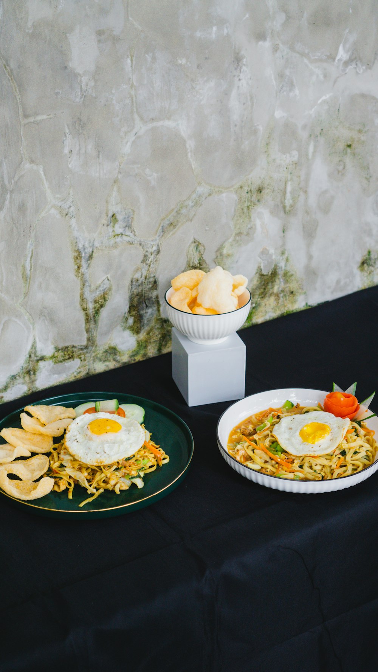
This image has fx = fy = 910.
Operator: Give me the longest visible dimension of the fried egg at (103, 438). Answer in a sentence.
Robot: A ruler laid along the fried egg at (103, 438) would read about 9.8 cm.
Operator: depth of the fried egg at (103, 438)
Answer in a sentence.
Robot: The fried egg at (103, 438) is at a depth of 109.4 cm.
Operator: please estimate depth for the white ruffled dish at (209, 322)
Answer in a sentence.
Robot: Measured from the camera, the white ruffled dish at (209, 322) is 121.1 cm away.
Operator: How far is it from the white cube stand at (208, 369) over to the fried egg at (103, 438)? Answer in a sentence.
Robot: Between the white cube stand at (208, 369) and the fried egg at (103, 438), the distance is 21.3 cm.
